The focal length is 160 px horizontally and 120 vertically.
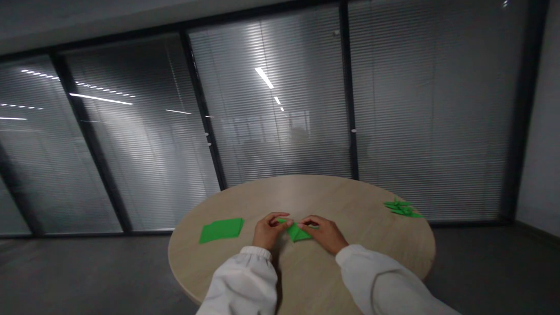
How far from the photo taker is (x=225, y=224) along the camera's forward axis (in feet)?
1.875

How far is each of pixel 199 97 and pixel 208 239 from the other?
1.224m

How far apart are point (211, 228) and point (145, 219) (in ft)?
6.833

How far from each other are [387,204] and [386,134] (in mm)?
858

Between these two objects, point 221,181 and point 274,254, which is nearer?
point 274,254

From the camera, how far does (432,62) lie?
1048 millimetres

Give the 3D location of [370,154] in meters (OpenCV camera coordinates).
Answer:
(0.687, -0.038, 1.264)

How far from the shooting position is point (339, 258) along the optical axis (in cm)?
34.7

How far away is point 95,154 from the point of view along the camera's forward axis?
148.2 centimetres

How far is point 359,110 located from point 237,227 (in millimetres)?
1236

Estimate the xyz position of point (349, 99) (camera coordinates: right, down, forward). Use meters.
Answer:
(0.484, -0.545, 1.137)

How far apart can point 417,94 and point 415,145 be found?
471 mm

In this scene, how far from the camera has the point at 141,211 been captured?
191.1 cm

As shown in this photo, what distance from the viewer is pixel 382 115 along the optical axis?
1.180 metres

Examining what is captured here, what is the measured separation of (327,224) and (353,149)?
3.310ft

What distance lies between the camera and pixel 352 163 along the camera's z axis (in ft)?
4.233

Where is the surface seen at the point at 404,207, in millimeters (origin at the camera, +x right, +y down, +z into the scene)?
(407, 216, 552)

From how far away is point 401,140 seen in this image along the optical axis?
1215mm

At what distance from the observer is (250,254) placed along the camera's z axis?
0.347 m

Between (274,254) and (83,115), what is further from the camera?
(83,115)
